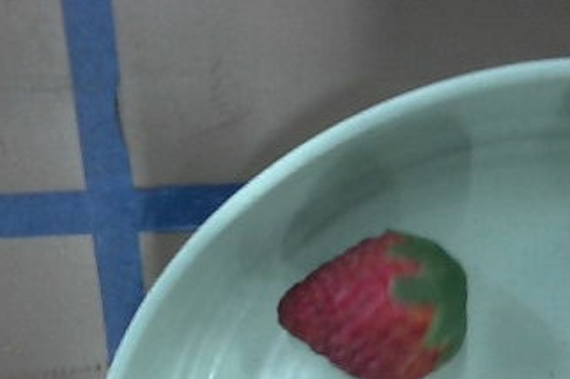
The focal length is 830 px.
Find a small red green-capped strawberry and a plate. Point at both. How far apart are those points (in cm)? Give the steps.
Small red green-capped strawberry: at (383, 309), depth ≈ 16.4 cm
Plate: at (533, 167), depth ≈ 16.9 cm
Gap across the image ≈ 4.2 cm
Depth gap = 16.9 - 16.4 = 0.5 cm
Distance = √(gap across the image² + depth gap²) = √(4.2² + 0.5²) = 4.2 cm
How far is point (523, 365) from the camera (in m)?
0.188
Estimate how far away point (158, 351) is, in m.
0.166
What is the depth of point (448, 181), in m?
0.169
